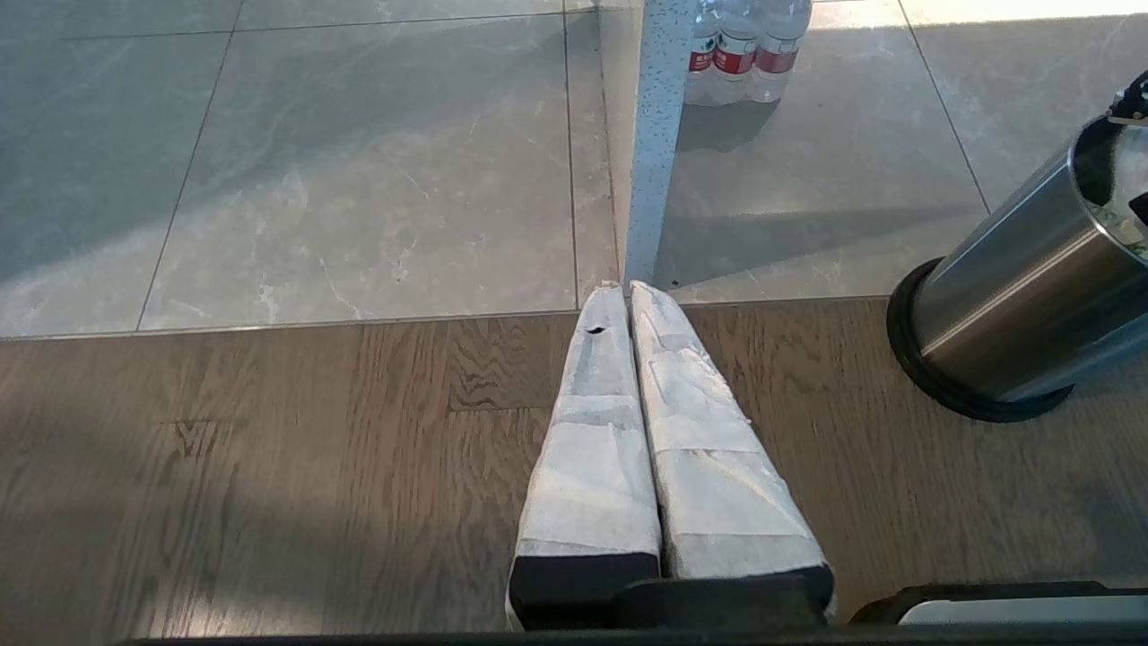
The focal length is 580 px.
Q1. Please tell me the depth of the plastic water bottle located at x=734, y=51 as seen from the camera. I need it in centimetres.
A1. Approx. 86.6 cm

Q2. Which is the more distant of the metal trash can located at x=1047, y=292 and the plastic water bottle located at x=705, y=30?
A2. The plastic water bottle

